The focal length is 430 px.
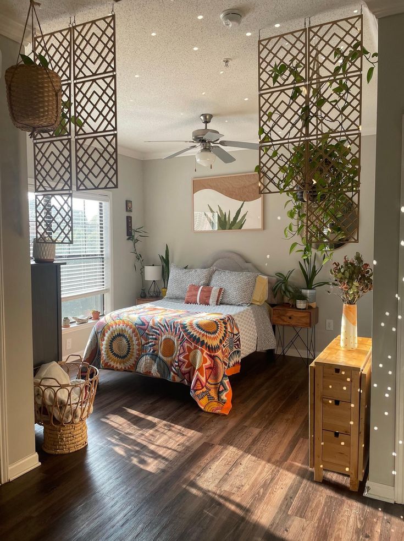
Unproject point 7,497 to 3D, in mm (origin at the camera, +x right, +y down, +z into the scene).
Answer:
(-1091, 1277, 2400)

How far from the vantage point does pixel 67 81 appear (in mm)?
2678

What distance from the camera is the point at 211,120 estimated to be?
15.2 ft

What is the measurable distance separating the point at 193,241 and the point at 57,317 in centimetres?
304

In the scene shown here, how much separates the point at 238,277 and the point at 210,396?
1.85 meters

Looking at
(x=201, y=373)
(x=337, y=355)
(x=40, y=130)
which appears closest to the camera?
(x=40, y=130)

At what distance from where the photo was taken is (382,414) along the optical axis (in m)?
2.36

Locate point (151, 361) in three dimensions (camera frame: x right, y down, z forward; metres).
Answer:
(-0.46, 0.83, 3.93)

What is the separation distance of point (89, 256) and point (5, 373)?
3.11 metres

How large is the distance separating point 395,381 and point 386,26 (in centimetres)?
188

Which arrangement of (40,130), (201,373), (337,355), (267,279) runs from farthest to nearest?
(267,279)
(201,373)
(337,355)
(40,130)

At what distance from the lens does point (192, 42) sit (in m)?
2.83

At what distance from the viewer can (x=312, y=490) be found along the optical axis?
2.46m

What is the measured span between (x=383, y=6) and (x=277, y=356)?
401cm

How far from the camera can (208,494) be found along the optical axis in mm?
2420

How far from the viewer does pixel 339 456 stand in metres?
2.50

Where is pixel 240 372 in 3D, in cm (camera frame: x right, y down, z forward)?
(43, 114, 475)

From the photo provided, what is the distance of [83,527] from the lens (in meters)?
2.13

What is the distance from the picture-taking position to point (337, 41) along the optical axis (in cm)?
287

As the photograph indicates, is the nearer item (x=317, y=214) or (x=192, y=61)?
(x=317, y=214)

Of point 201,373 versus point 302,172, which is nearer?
point 302,172

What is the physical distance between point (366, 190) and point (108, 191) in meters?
3.25

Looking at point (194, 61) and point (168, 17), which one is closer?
point (168, 17)
